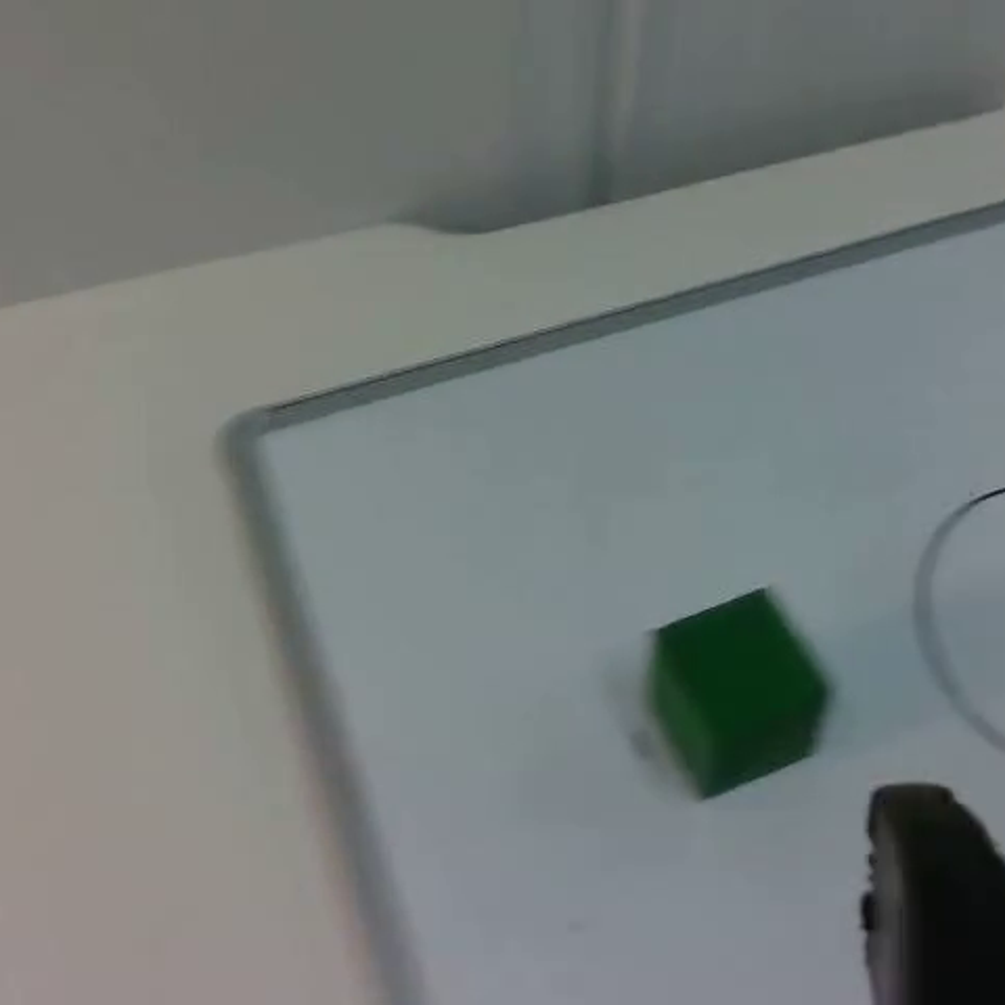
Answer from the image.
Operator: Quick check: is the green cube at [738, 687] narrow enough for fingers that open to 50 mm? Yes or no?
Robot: No.
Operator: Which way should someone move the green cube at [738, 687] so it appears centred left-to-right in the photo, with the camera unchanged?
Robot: Left.
